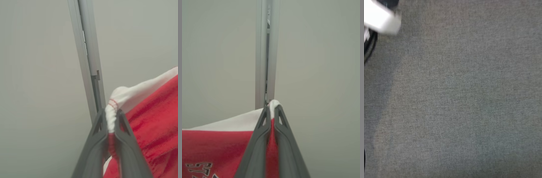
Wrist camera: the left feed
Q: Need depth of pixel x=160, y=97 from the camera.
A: Somewhere near 110 mm.
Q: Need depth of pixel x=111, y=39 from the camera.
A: Somewhere near 511 mm.
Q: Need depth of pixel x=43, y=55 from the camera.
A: Somewhere near 427 mm.
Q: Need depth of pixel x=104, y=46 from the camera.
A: Somewhere near 505 mm.
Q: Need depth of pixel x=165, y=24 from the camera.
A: Somewhere near 604 mm.
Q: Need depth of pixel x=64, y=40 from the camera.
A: Somewhere near 444 mm.
